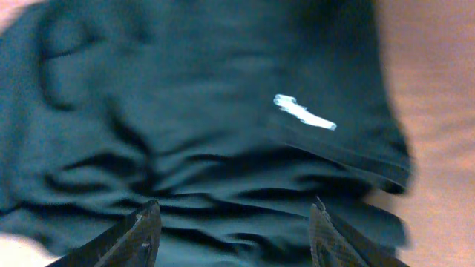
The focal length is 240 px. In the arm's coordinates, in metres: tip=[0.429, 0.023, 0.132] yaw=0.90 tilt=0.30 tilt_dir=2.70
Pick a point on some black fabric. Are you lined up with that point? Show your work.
Black fabric: at (144, 80)
Spot straight below the gripper: (246, 147)
Gap right in the picture ≈ -0.099 m
Gap up in the picture ≈ 0.066 m
Picture right, in the arm's axes = (cos(yaw), sin(yaw)) = (cos(0.90), sin(0.90)) = (0.622, 0.783)
Picture up, in the arm's axes = (-sin(yaw), cos(yaw)) = (-0.783, 0.622)
Move = gap right × picture right + gap up × picture up = -0.099 × (0.622, 0.783) + 0.066 × (-0.783, 0.622) = (-0.113, -0.036) m
Goal = tip + move = (0.429, 0.023) + (-0.113, -0.036) = (0.316, -0.013) m
Length of the move = √((-0.113)² + (-0.036)²) = 0.119 m
Lined up (within 0.02 m)? 0.119 ≥ 0.02, so no
